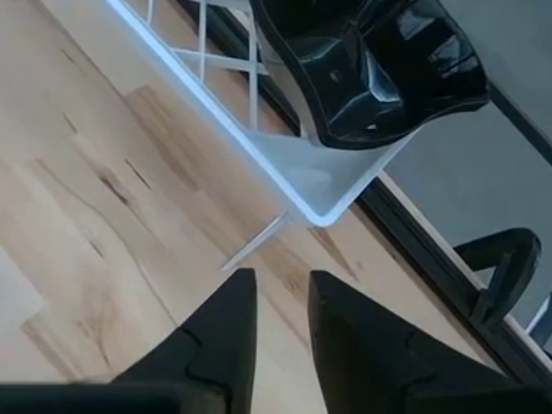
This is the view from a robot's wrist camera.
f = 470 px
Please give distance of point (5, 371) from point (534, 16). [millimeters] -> About 2271 millimeters.
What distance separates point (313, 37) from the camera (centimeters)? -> The depth is 20.5 centimeters.
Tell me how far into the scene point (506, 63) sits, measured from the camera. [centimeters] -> The depth is 184.1 centimeters.
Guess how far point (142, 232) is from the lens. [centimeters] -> That's 30.5 centimeters.
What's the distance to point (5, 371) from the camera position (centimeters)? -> Point (5, 371) sits about 25.4 centimeters away.
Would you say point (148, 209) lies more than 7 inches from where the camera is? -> Yep.
